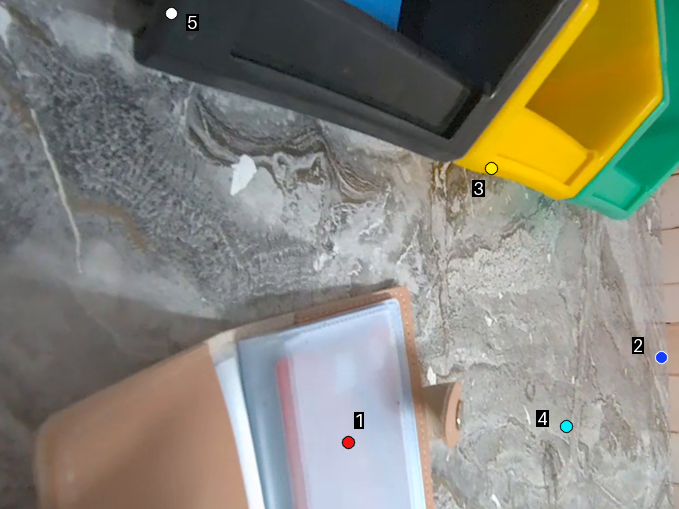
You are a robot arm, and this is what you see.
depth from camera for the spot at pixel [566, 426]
~33.9 cm
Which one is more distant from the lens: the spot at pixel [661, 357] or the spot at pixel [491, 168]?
the spot at pixel [661, 357]
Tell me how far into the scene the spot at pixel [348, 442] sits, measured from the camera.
~16.8 cm
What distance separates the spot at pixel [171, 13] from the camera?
~10.9 cm
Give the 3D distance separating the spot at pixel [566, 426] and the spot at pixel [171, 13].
~33.2 cm
